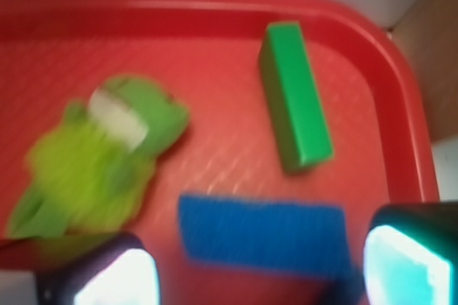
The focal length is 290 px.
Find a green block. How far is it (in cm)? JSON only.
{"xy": [302, 135], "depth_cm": 11.2}
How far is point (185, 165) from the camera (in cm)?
13.1
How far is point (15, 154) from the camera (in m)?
0.119
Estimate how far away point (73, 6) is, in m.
0.123
